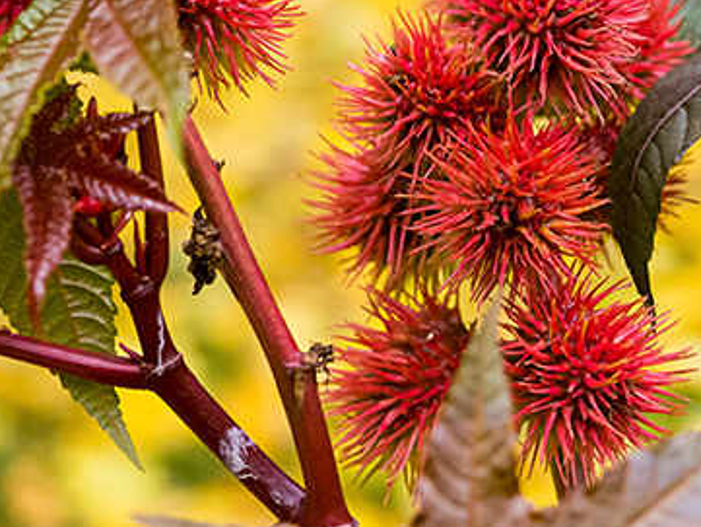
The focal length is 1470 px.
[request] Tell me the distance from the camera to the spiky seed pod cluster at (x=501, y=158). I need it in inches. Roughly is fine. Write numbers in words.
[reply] nine inches
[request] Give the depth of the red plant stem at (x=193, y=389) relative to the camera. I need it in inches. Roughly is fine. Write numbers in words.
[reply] nine inches
